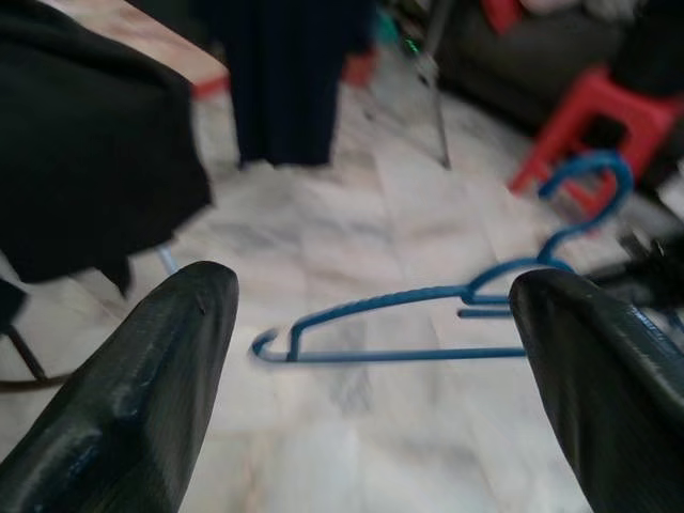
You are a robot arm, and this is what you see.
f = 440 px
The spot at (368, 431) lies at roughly 35.5 inches from the camera.
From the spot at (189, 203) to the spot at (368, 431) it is 26.7 inches.
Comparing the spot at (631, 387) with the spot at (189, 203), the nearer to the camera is the spot at (631, 387).
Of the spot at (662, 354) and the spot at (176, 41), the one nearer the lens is the spot at (662, 354).
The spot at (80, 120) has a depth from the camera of 12.0 inches.
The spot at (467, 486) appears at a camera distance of 33.9 inches.
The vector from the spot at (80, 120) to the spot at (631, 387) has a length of 13.8 inches.
